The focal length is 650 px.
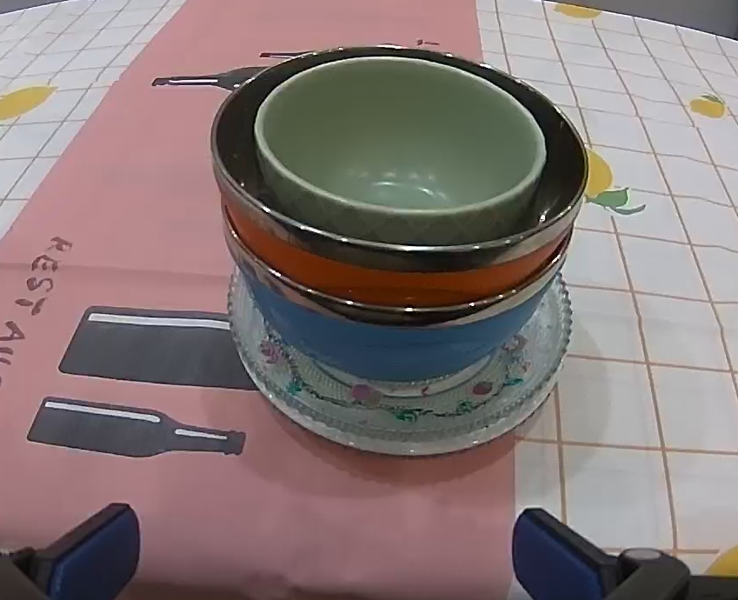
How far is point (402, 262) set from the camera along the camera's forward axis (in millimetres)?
178

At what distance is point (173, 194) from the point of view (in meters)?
0.379

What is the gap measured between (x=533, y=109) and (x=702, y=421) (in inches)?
6.43

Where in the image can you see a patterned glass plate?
(521,396)

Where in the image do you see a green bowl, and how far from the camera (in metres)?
(399,156), 0.246 metres

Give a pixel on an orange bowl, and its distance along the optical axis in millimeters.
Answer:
(382, 274), 182 millimeters

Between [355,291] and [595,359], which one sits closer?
[355,291]

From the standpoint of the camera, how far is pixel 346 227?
0.606ft

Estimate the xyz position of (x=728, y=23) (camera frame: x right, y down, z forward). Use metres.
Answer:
(0.988, -0.776, 1.482)

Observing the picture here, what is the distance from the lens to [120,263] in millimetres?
337

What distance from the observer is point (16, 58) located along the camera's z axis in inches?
21.51

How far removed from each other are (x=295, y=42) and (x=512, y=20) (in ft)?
0.688

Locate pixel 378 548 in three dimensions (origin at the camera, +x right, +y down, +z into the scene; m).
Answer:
(0.004, 0.093, 0.232)

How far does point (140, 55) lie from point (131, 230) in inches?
9.90

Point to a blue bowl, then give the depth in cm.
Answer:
(390,339), 20.2 cm

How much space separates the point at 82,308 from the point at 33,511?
11.5cm

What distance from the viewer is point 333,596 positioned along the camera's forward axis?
0.220 metres

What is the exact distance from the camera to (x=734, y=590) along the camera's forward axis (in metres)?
0.076

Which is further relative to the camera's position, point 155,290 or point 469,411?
point 155,290

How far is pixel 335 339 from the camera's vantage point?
20.9cm

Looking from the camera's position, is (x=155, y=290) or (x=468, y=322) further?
(x=155, y=290)
